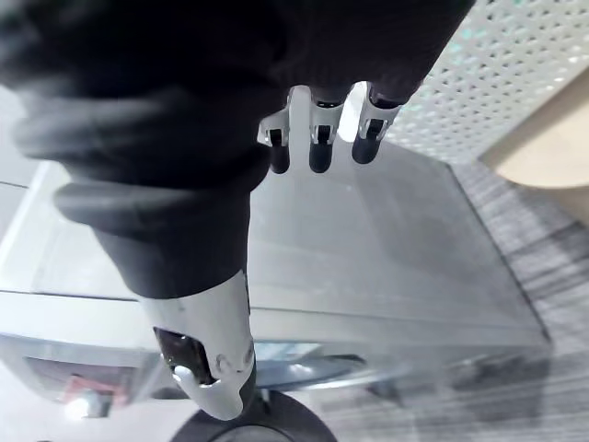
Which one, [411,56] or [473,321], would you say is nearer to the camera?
[411,56]

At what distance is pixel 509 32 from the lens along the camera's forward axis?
0.19 m

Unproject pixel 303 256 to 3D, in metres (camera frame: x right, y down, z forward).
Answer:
(0.020, 0.032, 0.354)

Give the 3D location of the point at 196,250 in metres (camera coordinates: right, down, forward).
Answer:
(-0.017, 0.004, 0.053)

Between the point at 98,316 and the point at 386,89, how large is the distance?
0.26 m

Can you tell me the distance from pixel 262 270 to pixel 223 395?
9.57 inches

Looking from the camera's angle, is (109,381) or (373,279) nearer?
(109,381)

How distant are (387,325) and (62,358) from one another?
33.4 cm

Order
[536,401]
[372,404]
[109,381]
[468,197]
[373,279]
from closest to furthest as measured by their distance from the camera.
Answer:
[109,381]
[373,279]
[536,401]
[468,197]
[372,404]

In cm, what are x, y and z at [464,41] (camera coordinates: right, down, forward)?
(12.1, -13.0, 19.0)

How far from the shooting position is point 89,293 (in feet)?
0.77

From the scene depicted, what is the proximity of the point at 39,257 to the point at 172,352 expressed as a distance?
249 millimetres

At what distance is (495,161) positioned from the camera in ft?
0.84

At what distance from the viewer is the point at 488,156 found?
261 millimetres

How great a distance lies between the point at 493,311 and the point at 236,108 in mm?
556

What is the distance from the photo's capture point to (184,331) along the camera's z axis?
6.1 cm

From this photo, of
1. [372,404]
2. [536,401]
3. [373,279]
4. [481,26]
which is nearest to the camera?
[481,26]

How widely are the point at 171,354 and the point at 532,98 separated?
31.2 centimetres

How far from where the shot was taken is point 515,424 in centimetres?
55.3

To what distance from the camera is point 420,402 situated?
0.75m

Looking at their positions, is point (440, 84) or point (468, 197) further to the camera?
point (468, 197)

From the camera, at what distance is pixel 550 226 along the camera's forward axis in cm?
55.3

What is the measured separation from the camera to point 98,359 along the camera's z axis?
0.24m
